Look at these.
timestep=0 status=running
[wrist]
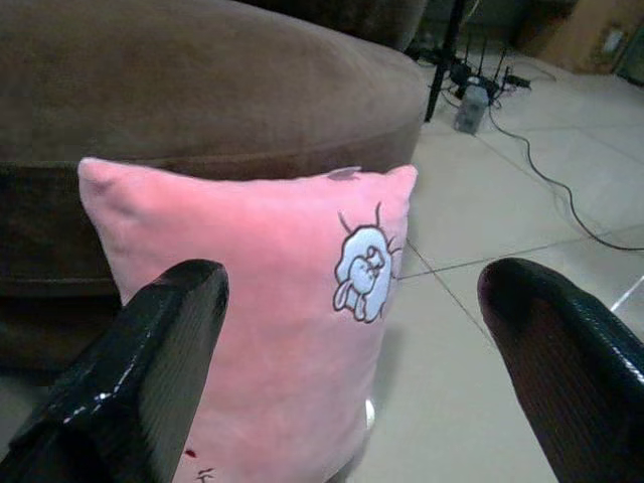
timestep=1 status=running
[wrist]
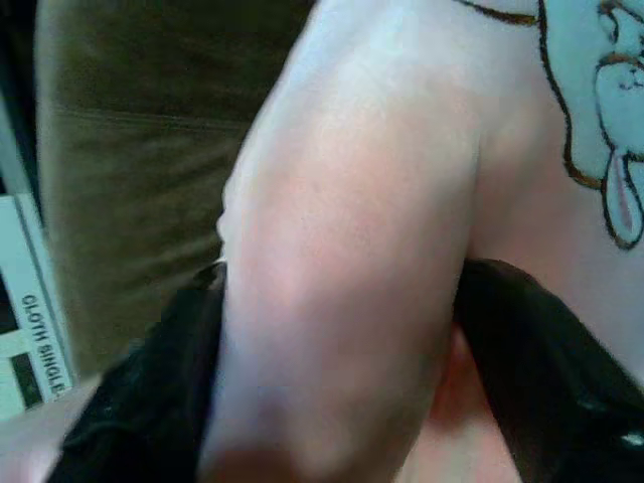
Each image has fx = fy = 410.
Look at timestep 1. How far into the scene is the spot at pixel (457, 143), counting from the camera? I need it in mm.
Approximately 81 mm

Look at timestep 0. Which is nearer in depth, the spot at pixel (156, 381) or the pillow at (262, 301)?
The spot at pixel (156, 381)

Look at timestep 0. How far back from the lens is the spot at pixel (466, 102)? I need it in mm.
Approximately 1367 mm

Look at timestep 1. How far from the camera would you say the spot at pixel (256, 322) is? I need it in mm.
Approximately 78 mm

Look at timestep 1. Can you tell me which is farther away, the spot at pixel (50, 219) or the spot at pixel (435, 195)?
The spot at pixel (50, 219)

